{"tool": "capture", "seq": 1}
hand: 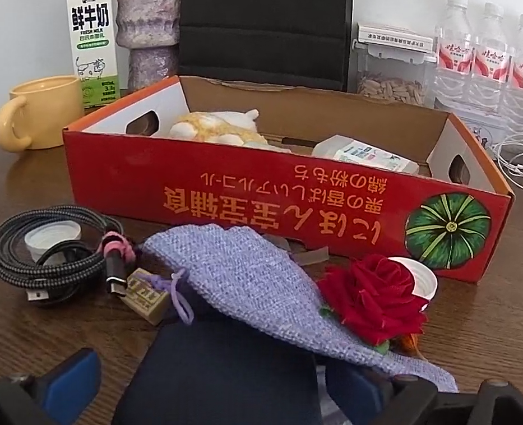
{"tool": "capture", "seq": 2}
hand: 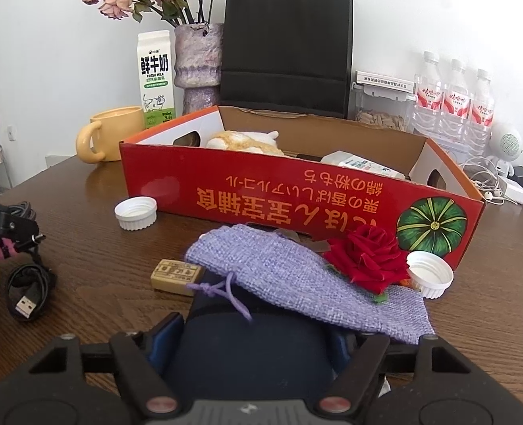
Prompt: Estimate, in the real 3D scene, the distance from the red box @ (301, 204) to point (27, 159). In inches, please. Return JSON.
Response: {"result_in": 61.0}

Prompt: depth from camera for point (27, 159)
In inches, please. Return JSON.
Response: {"result_in": 45.0}

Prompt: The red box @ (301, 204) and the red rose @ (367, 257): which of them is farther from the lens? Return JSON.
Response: {"result": "red box"}

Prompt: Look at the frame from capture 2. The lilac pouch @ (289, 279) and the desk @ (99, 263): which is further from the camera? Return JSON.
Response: {"result": "desk"}

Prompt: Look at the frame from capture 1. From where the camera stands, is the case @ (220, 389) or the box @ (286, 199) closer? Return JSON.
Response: {"result": "case"}

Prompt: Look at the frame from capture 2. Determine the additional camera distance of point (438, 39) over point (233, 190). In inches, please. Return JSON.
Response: {"result_in": 8.5}

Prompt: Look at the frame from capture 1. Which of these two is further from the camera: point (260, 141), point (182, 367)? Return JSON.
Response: {"result": "point (260, 141)"}

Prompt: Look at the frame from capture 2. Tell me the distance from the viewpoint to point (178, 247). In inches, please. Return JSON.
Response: {"result_in": 9.1}

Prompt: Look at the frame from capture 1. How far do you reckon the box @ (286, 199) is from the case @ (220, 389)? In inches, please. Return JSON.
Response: {"result_in": 6.4}

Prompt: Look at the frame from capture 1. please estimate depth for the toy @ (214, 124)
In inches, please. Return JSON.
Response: {"result_in": 14.2}

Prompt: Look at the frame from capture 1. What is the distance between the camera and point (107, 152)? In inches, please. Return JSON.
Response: {"result_in": 11.4}

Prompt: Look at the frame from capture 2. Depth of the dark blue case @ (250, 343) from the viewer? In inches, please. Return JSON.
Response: {"result_in": 4.1}

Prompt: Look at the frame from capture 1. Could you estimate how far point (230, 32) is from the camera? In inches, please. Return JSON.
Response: {"result_in": 22.9}

